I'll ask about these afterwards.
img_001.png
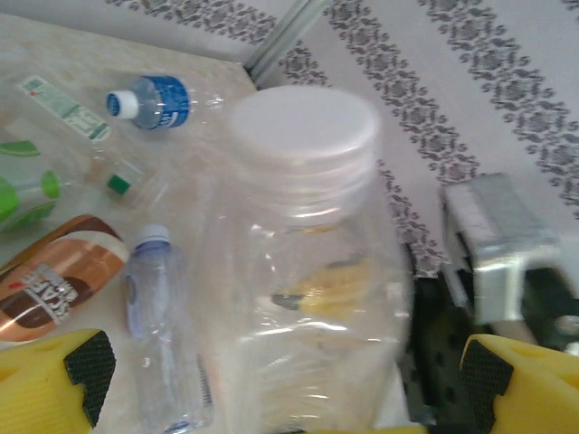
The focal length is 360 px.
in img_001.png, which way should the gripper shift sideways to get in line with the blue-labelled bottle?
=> left
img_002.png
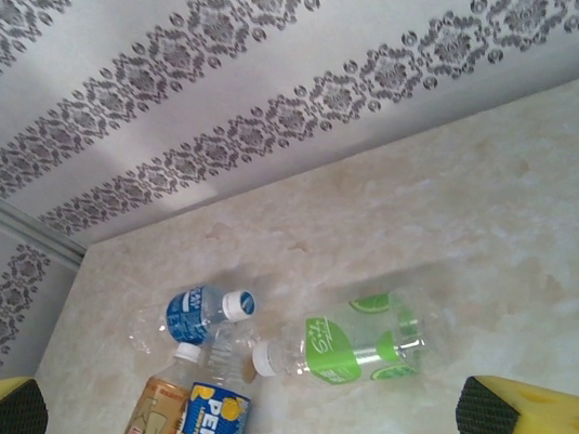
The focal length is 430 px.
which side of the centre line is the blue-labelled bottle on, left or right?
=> left
